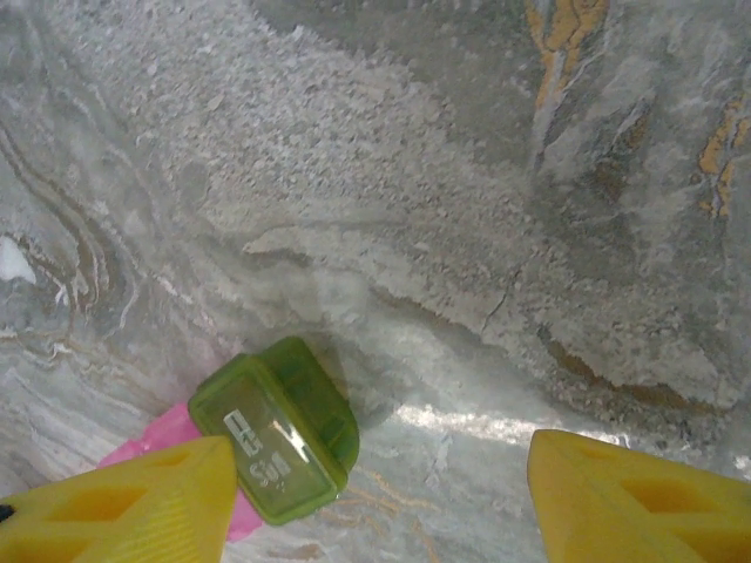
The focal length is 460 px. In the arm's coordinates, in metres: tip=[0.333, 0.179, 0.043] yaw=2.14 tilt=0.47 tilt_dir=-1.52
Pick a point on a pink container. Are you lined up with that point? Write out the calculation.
Pink container: at (173, 428)
Where the gripper would land: (424, 396)
Error right in the picture ≈ -0.065 m
Error up in the picture ≈ -0.011 m
Picture right, in the arm's axes = (cos(yaw), sin(yaw)) = (cos(2.14), sin(2.14)) = (-0.539, 0.842)
Picture up, in the arm's axes = (-sin(yaw), cos(yaw)) = (-0.842, -0.539)
Move = error right · picture right + error up · picture up = -0.065 · (-0.539, 0.842) + (-0.011) · (-0.842, -0.539) = (0.044, -0.049) m
New position = tip + move = (0.333, 0.179) + (0.044, -0.049) = (0.377, 0.130) m
Length of the move = √(0.044² + (-0.049)²) = 0.066 m
Lined up (within 0.02 m)? 0.066 ≥ 0.02, so no
